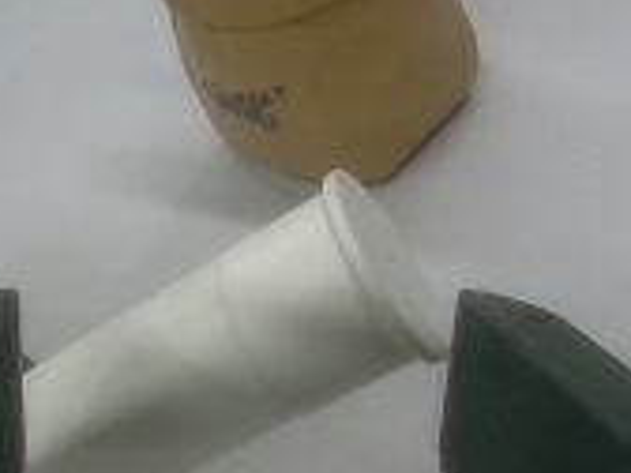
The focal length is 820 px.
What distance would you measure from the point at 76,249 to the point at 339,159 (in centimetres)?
9.7

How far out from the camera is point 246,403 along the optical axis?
0.110m

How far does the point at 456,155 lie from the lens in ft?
0.792

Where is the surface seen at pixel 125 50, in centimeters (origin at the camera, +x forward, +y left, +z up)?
(36.5, 8.6, 8.4)

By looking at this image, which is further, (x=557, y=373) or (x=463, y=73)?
(x=463, y=73)

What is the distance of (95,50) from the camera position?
0.376 m

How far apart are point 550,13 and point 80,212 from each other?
0.547ft

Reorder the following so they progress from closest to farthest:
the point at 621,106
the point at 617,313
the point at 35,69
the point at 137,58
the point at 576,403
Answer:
the point at 576,403 < the point at 617,313 < the point at 621,106 < the point at 137,58 < the point at 35,69

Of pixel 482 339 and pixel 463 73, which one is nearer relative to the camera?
pixel 482 339

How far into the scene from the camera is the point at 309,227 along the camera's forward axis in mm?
91

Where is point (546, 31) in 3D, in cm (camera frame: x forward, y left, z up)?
(26.9, -6.8, 6.1)

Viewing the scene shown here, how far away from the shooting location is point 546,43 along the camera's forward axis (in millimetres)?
265

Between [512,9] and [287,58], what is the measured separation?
102 millimetres

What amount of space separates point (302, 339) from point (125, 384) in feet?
0.094

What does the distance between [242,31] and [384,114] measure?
44 millimetres

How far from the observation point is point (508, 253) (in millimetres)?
210

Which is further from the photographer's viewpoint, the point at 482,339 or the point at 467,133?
the point at 467,133

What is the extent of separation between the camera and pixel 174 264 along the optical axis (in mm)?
248

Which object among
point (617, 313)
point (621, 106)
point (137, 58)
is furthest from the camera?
point (137, 58)

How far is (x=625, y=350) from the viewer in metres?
0.181

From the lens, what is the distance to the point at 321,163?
23.9cm

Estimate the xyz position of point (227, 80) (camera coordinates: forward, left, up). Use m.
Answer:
(0.231, 0.026, 0.043)

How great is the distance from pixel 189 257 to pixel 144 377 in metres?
0.140
